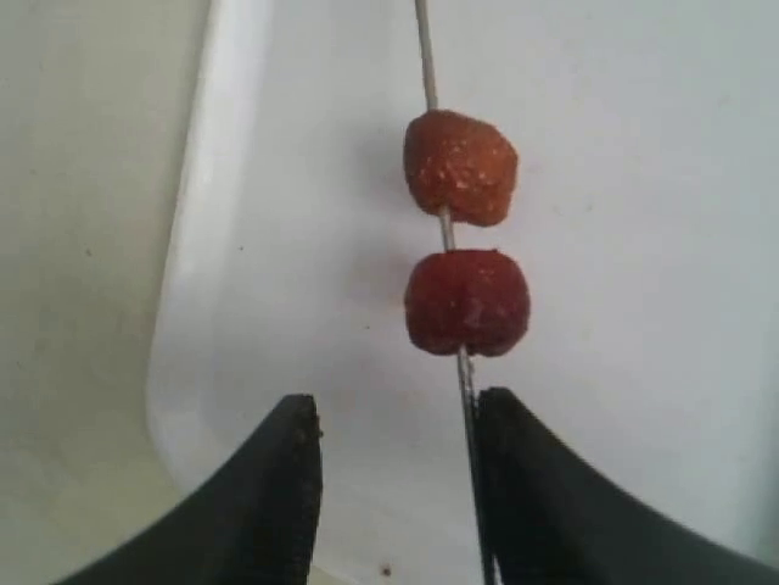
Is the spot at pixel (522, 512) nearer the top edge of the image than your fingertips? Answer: No.
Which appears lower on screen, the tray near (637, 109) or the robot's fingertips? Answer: The robot's fingertips.
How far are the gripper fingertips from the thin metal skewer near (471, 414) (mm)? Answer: 17 mm.
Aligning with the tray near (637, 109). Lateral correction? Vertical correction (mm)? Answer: 55 mm right; 60 mm up.
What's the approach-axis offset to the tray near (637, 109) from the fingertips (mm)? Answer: 38 mm.
